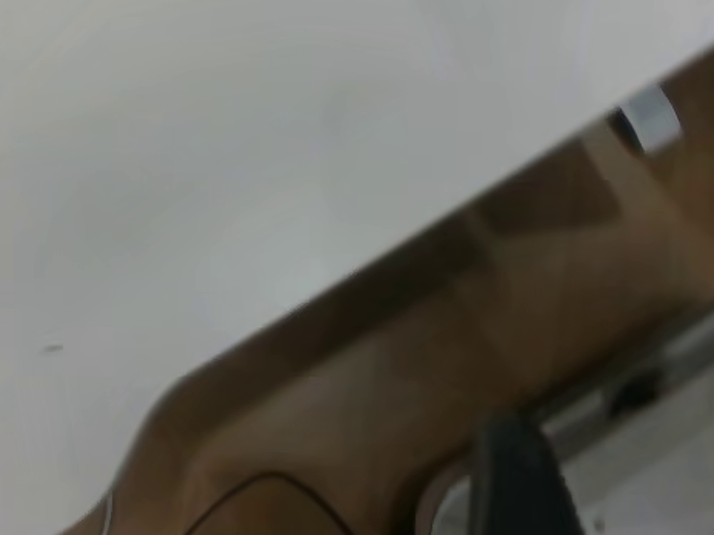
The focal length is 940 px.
Question: Compare the depth of the surface at column 46, row 337 and the surface at column 294, row 455; which is closer to the camera? Tell me briefly.
Answer: The surface at column 46, row 337 is nearer.

Question: Distance from camera to the surface at column 427, row 351 minus distance to the surface at column 83, row 126: what is it? Tell me briefly.
Answer: 0.87 metres behind.

Question: Give the depth of the brown floor at column 465, row 348 relative to the camera. Tell me briefly.
Answer: Depth: 1.25 metres.

Question: Guess how far the surface at column 563, row 174 is from the lens. Tell me briefly.
Answer: Roughly 1.31 metres from the viewpoint.

